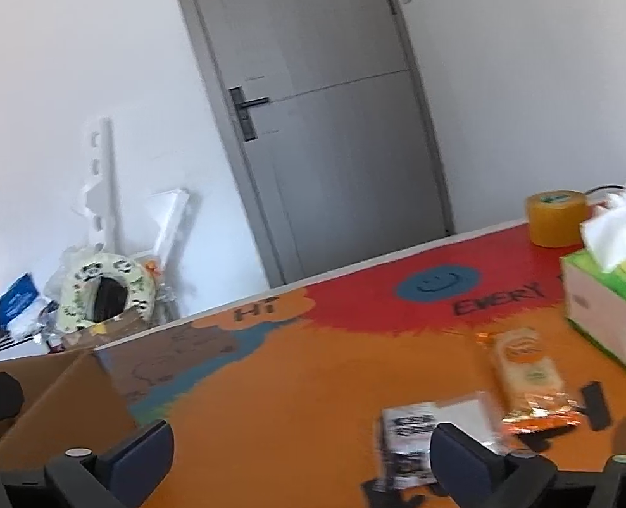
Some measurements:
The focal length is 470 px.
Question: From where this photo was taken, how far away is the point at [402, 291] in millimeters? Tell me briefly.
Answer: 498 mm or so.

Question: How far from the camera would you say the point at [549, 329] is in millimeters? Answer in a sentence.
Answer: The camera is 347 mm from the point at [549, 329].

Question: Is the point at [364, 229] farther from the camera than the point at [214, 490]? Answer yes or no.
Answer: Yes.

Question: distance from camera to the point at [345, 400] in millimeters? Tell me briefly.
Answer: Roughly 340 mm.

Question: What distance is the point at [154, 156] from the camera at in millimeters? Tell me briefly.
Answer: 1825 mm from the camera.

Question: How far into the scene is the point at [7, 353], counting from the camera in millimeters? Tell me briefly.
Answer: Approximately 1828 mm.

Question: How far would I have to move to get from the point at [364, 229] to the point at [154, 156] in a straight line in millimeters? Tell me briefly.
Answer: Approximately 926 mm.

